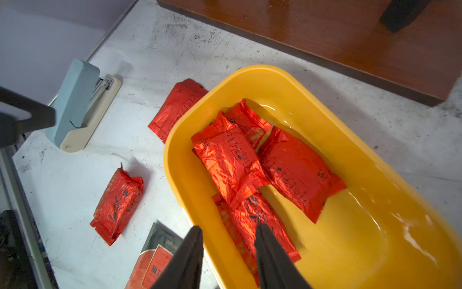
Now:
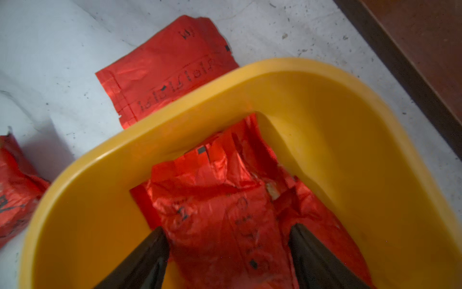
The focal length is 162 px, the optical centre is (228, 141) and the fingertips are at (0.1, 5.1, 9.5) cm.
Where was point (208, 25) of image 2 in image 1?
[189, 81]
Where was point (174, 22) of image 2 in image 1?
[173, 87]
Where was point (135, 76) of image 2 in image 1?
[164, 119]
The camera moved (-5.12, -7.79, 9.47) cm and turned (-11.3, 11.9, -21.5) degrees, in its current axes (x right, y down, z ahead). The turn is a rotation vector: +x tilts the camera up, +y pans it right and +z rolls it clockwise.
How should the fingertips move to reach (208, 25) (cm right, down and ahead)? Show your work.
Match in image 1: (189, 81)
Lens distortion: small, but non-square pixels can throw off triangulation
Depth: about 13.6 cm
Right of the camera: about -1.7 cm
Down from the camera: about -9.0 cm
From the fingertips = (right, down, depth) - fingertips = (-1.7, -9.0, 13.6) - (0.1, 5.1, 9.5) = (-1.8, -14.1, 4.1) cm
If I closed now, would that point be between the fingertips? no
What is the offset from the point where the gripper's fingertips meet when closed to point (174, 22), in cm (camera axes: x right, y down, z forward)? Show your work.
Match in image 1: (173, 87)
Lens distortion: small
Without the rotation = (173, 87) rotated by (11.3, -11.9, 21.5) degrees = (160, 14)
Parallax in x = 160 - 174 = -14 px
Pixels from centre = 160 - 228 = -68 px
Depth = (focal length * move right - pixels from centre * move ahead) / parallax = (162 * (-5.12) - (-68) * 9.47) / (-14) = (-829.44 - (-643.96)) / (-14) = -185.48 / (-14) = 13.2 cm
Right of the camera: about -4.4 cm
Down from the camera: about -9.0 cm
From the fingertips = (right, down, depth) - fingertips = (-4.4, -9.0, 13.2) - (0.1, 5.1, 9.5) = (-4.5, -14.1, 3.7) cm
If I closed now, would that point be between the fingertips? no
